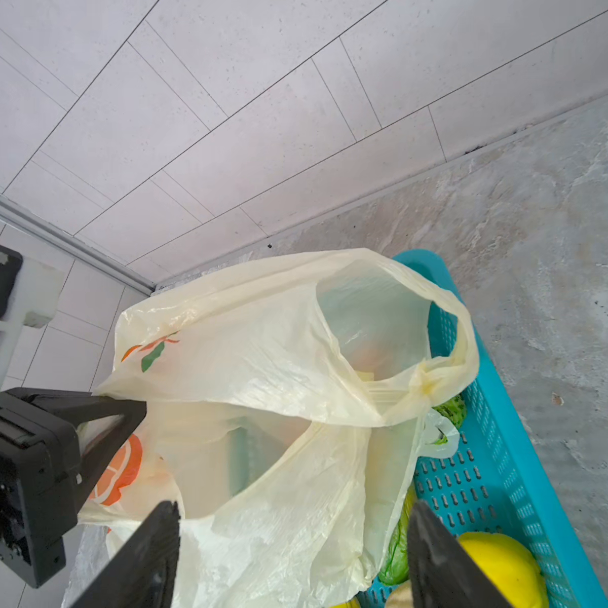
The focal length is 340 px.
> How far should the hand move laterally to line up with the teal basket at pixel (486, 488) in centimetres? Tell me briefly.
17.1 cm right to line up with the teal basket.
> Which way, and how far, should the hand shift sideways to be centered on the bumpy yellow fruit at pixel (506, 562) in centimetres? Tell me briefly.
15.0 cm right, approximately.
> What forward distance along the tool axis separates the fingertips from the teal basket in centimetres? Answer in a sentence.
The teal basket is 14.5 cm ahead.
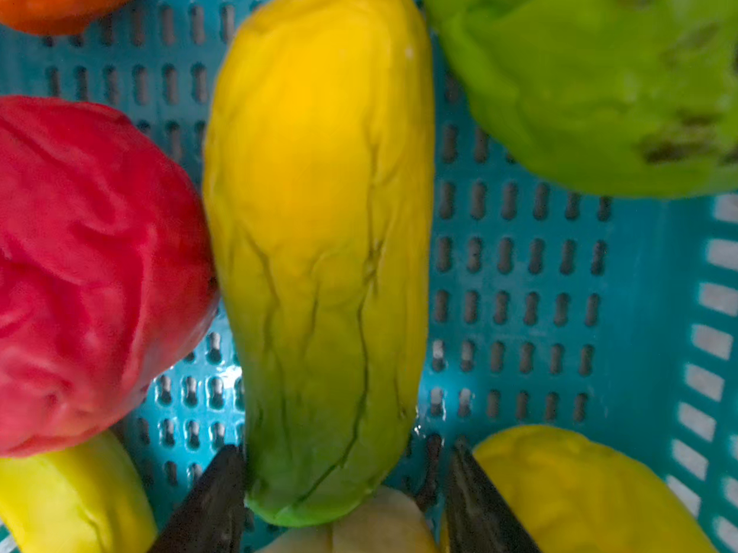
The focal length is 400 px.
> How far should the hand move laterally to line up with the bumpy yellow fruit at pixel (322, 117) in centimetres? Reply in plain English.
0.4 cm left to line up with the bumpy yellow fruit at pixel (322, 117).
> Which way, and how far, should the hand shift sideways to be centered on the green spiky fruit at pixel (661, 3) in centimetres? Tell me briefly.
4.0 cm right, approximately.
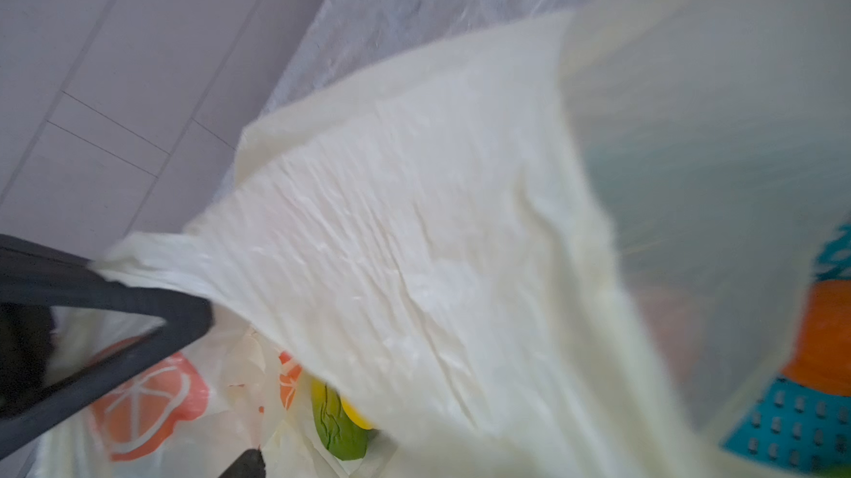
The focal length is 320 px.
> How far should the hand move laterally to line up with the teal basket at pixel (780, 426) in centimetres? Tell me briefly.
23.1 cm right to line up with the teal basket.
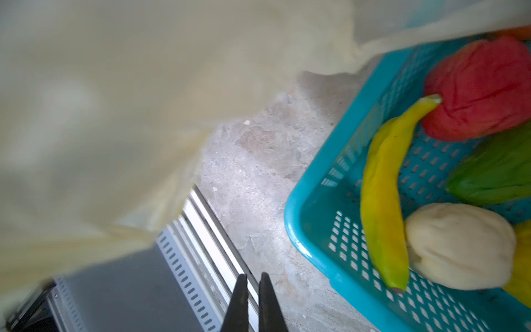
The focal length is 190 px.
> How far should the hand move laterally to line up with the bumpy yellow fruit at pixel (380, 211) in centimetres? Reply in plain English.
11.1 cm right to line up with the bumpy yellow fruit at pixel (380, 211).
